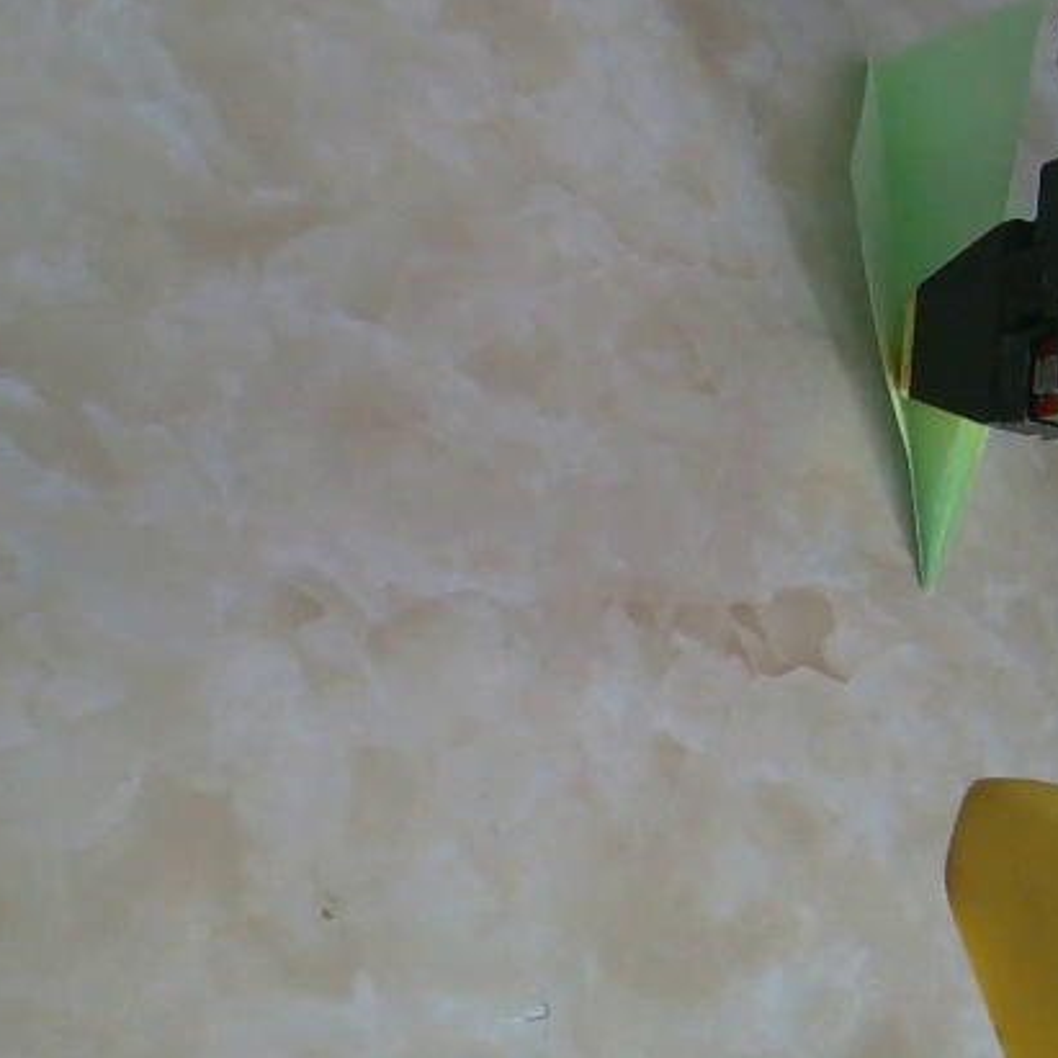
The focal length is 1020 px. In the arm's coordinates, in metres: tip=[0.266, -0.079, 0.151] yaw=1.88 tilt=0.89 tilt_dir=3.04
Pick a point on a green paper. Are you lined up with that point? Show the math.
Green paper: at (943, 124)
Spot straight below the gripper: (149, 819)
Gap right in the image ≈ 0.234 m
Gap up in the image ≈ 0.221 m
Image right, in the arm's axes = (cos(yaw), sin(yaw)) = (cos(1.88), sin(1.88)) = (-0.304, 0.953)
Image up, in the arm's axes = (-sin(yaw), cos(yaw)) = (-0.953, -0.304)
Move = gap right × image right + gap up × image up = 0.234 × (-0.304, 0.953) + 0.221 × (-0.953, -0.304) = (-0.282, 0.156) m
Goal = tip + move = (0.266, -0.079) + (-0.282, 0.156) = (-0.016, 0.077) m
Length of the move = √((-0.282)² + 0.156²) = 0.322 m
Lined up (within 0.02 m)? 0.322 ≥ 0.02, so no
